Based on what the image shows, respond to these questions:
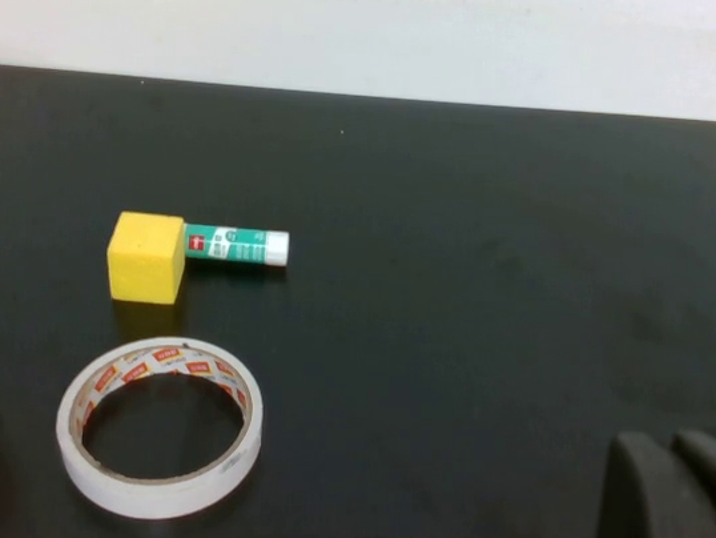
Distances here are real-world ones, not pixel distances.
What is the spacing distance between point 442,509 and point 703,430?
161 millimetres

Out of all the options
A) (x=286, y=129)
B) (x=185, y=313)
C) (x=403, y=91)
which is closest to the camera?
(x=185, y=313)

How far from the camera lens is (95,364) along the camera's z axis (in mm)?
401

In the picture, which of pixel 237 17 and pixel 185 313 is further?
pixel 237 17

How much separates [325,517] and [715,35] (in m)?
0.54

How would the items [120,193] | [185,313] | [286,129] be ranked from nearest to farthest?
[185,313] → [120,193] → [286,129]

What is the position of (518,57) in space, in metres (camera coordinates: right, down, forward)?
(0.137, -0.181, 0.696)

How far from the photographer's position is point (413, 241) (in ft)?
1.77

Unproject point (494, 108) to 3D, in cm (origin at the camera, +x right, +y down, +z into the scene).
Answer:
(11.6, -13.7, 69.2)

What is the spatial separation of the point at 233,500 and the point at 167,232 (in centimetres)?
16.2

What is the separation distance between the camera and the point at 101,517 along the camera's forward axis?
0.36 metres

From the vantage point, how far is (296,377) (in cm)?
43.8

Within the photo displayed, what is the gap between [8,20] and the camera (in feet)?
2.16

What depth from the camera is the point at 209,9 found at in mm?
659

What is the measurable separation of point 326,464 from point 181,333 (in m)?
0.12

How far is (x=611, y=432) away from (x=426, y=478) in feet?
0.36

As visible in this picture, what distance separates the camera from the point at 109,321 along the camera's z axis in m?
0.45

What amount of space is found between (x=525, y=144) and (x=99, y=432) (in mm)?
409

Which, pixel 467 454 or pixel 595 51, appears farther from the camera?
pixel 595 51

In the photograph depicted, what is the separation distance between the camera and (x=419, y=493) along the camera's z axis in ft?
1.29

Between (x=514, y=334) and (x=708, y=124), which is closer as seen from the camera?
(x=514, y=334)

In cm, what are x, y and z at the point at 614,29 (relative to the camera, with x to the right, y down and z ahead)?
(21.4, -20.0, 68.3)

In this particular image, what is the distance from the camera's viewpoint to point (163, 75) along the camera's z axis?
693 millimetres
